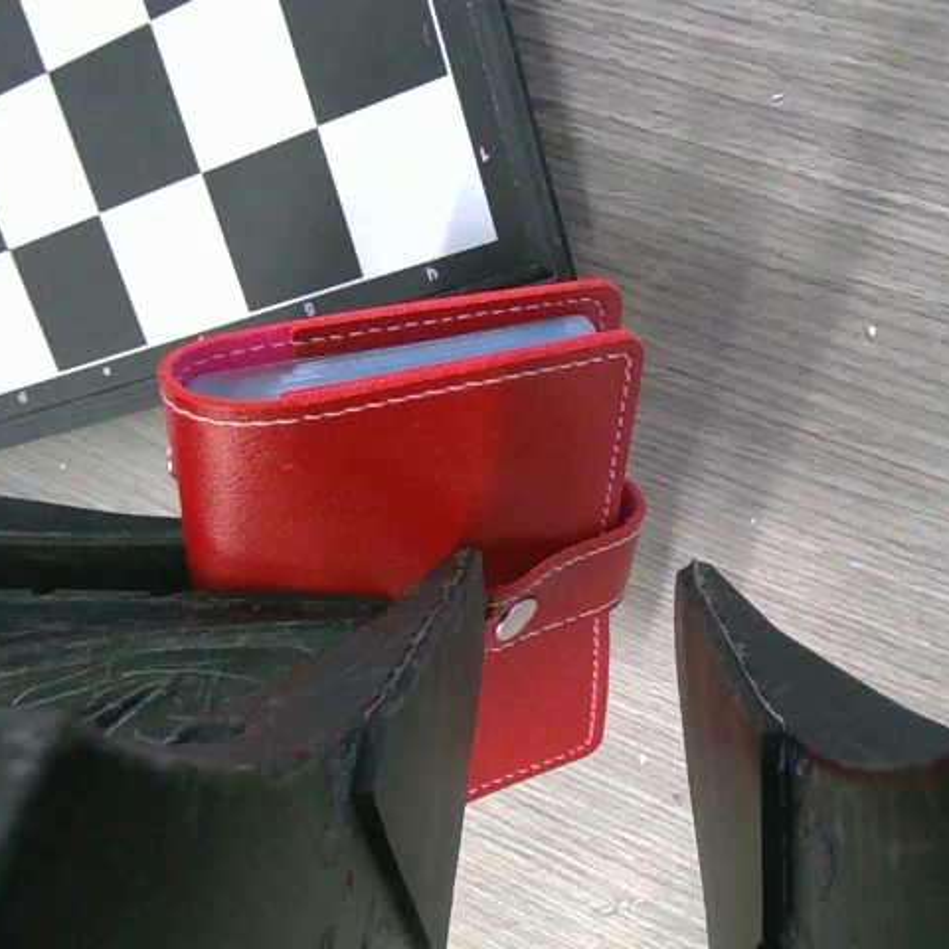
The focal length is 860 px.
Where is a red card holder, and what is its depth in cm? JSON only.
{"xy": [362, 475], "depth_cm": 12.8}
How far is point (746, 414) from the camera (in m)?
0.20
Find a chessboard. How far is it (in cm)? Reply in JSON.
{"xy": [78, 182], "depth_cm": 21.9}
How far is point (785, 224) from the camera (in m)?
0.19
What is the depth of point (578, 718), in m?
0.18
